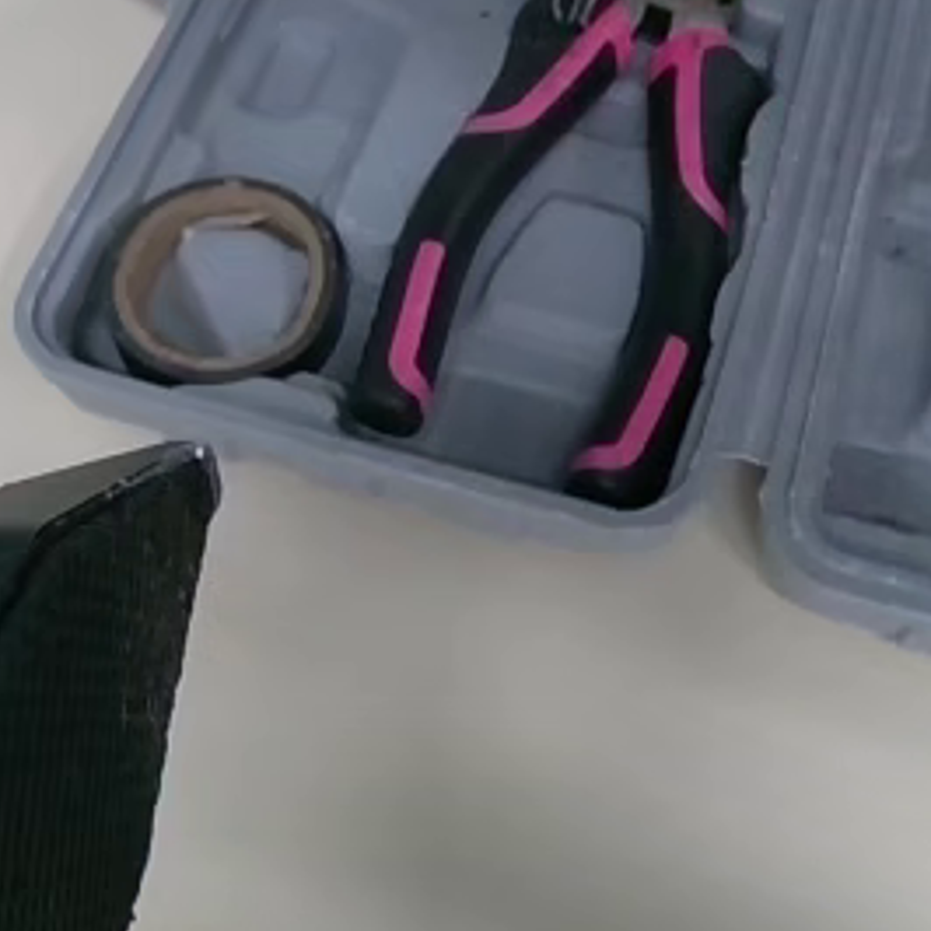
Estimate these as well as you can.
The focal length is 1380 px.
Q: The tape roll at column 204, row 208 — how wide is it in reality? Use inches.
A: 1.6 inches
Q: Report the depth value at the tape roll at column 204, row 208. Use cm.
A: 24.7 centimetres
